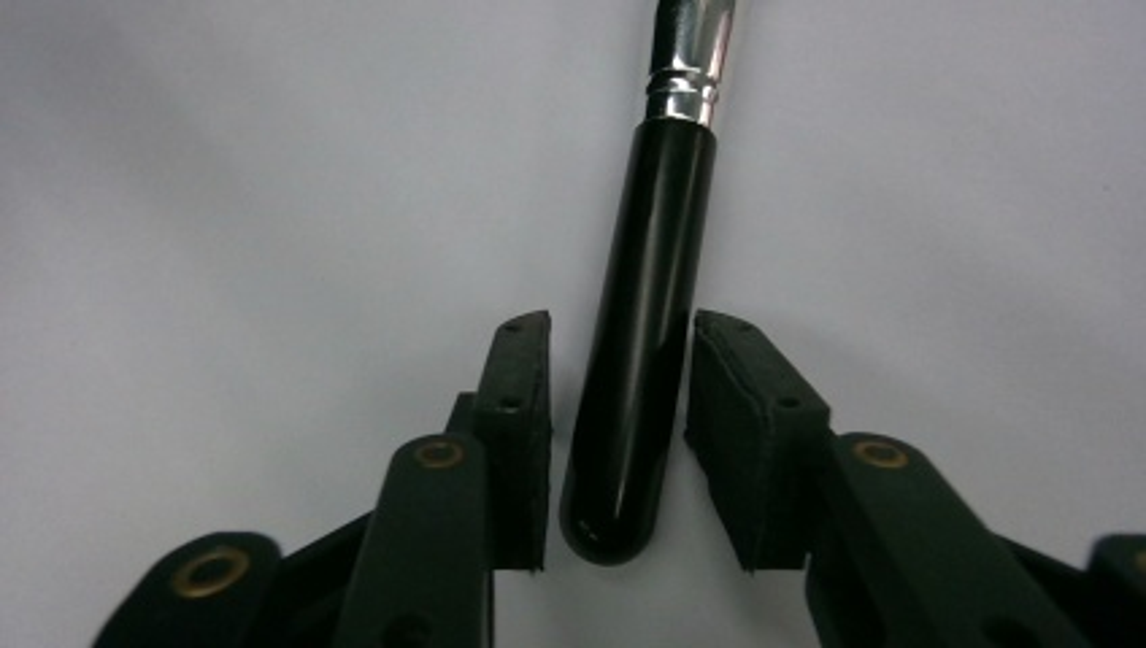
### What's your best estimate of how long the black handle is? In meters, please. Tell me briefly.
The estimated length of the black handle is 0.080 m.

### Compared to 0.03 m, is the black handle wider? Write 1 for yes and 0 for no.
0

### Which is nearer in depth, the black handle or the stiff metal ferrule? Answer in a sentence.
When the black handle and the stiff metal ferrule are compared by distance to the camera, the closer is the black handle.

